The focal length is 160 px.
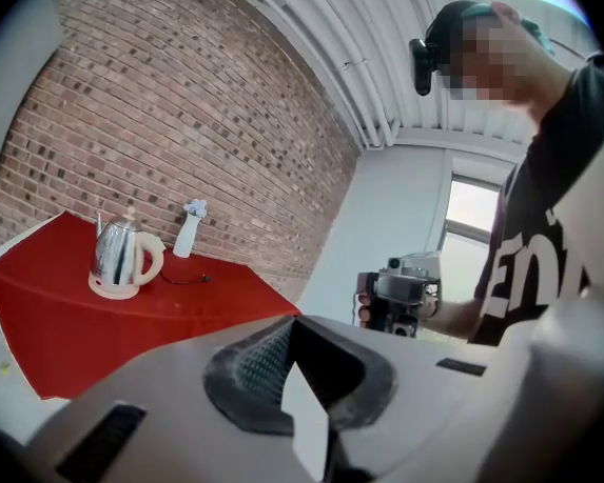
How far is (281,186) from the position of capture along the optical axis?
1.252m

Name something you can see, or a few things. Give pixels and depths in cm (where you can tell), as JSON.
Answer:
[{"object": "black cable", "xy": [206, 279]}, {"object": "white vase", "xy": [189, 229], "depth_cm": 75.3}, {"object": "kettle", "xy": [119, 254]}]

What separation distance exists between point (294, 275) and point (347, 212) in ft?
3.304

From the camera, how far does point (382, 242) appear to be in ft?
5.357

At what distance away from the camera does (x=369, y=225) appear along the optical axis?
175.5cm

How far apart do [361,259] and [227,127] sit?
170.5cm

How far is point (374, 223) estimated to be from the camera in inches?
67.98

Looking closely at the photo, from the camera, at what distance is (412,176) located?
1.592 m

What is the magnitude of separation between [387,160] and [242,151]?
71.14 inches

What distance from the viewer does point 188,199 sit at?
0.779 metres

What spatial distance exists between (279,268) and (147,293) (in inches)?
47.61

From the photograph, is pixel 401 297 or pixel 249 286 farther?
pixel 249 286

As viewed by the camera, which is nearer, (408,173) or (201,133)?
(201,133)

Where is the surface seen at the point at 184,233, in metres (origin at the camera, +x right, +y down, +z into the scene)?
(-0.641, -0.042, 0.744)

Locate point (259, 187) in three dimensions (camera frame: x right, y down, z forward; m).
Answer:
(-0.310, -0.399, 1.110)

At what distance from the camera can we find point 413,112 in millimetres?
1347

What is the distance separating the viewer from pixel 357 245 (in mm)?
1768
